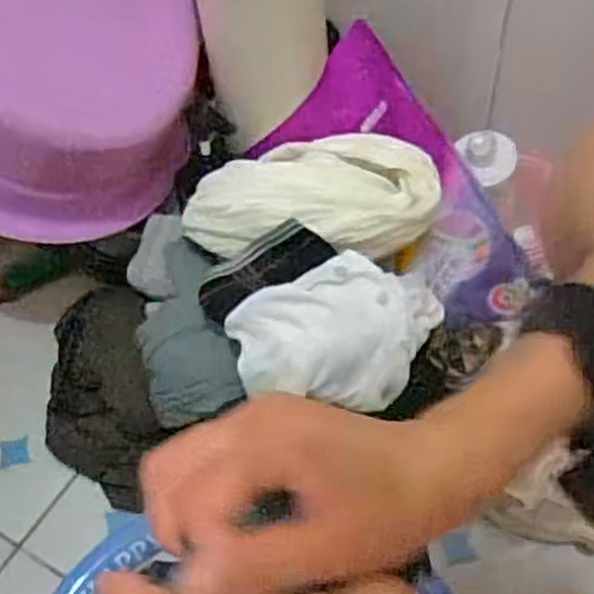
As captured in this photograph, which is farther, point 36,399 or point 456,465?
point 36,399

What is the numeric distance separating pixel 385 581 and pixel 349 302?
41.2 cm

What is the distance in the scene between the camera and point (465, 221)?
736 mm

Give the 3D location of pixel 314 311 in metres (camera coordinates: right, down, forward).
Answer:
(0.014, 0.014, 0.637)

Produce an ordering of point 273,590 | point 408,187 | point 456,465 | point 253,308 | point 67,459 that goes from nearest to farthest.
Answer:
point 273,590
point 456,465
point 253,308
point 408,187
point 67,459

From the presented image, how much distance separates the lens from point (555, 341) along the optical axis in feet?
0.894

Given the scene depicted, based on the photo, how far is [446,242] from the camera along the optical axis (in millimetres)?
749

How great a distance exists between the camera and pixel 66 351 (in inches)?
32.37

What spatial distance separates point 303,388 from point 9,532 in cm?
35.9

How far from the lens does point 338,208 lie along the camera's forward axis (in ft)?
2.224

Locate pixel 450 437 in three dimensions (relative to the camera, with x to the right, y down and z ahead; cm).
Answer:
(5.3, 4.9, 26.2)

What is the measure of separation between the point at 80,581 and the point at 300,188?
14.83 inches

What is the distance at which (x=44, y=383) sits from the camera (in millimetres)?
838

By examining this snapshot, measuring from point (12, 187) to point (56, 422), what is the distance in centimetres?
25.1

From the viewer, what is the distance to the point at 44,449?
80.6 centimetres

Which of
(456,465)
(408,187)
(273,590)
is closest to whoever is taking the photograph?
(273,590)

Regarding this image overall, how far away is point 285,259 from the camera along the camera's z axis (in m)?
0.659

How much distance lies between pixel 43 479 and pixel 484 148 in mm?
547

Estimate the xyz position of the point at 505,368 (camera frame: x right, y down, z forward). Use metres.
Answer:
(0.077, 0.027, 0.282)

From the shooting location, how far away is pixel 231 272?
26.29 inches

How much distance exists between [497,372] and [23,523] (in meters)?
0.626

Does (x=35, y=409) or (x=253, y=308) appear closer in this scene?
(x=253, y=308)
